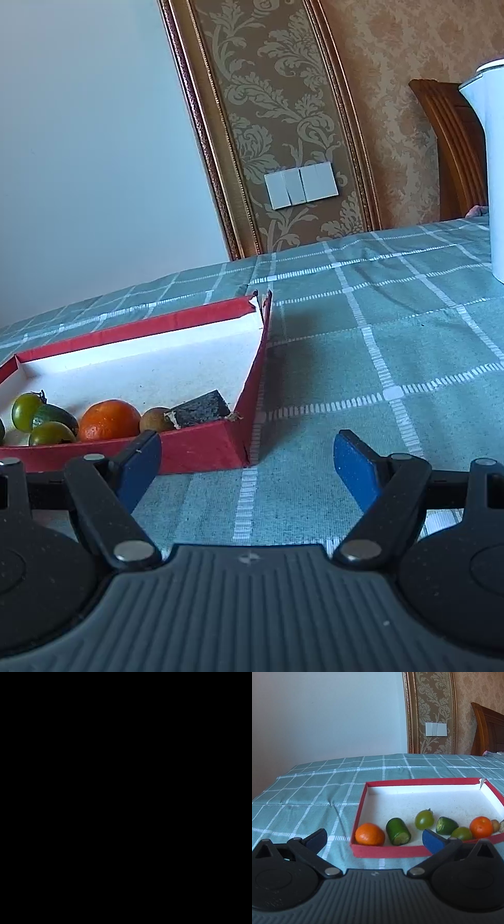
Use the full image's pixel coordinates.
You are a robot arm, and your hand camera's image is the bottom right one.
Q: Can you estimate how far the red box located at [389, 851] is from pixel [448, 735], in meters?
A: 0.945 meters.
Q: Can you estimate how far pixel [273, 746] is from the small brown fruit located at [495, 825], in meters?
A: 1.061 meters.
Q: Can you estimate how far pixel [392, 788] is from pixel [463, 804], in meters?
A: 0.172 meters.
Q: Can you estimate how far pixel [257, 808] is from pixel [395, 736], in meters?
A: 0.784 meters.
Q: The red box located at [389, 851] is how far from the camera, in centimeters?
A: 18.2 centimeters.
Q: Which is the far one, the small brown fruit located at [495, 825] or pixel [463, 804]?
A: Pixel [463, 804].
